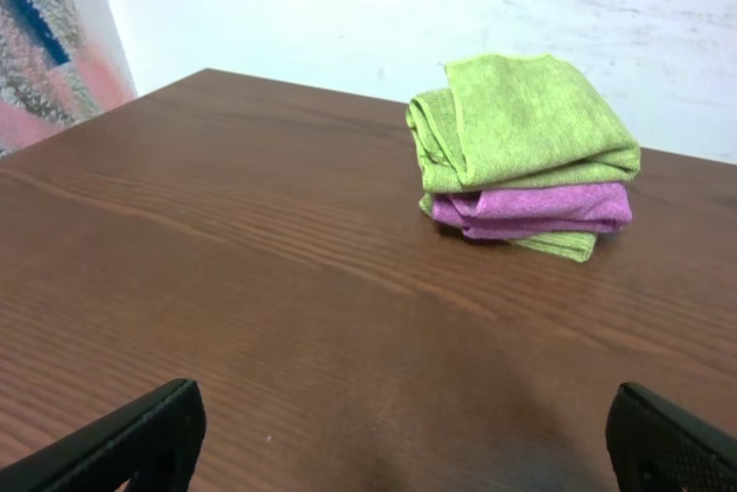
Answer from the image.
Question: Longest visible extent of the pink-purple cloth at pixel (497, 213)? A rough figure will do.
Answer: A ruler laid along the pink-purple cloth at pixel (497, 213) would read about 146 mm.

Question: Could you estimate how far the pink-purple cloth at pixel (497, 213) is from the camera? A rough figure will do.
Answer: The pink-purple cloth at pixel (497, 213) is at a depth of 323 mm.

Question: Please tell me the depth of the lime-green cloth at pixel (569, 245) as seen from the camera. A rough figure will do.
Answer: The camera is separated from the lime-green cloth at pixel (569, 245) by 361 mm.

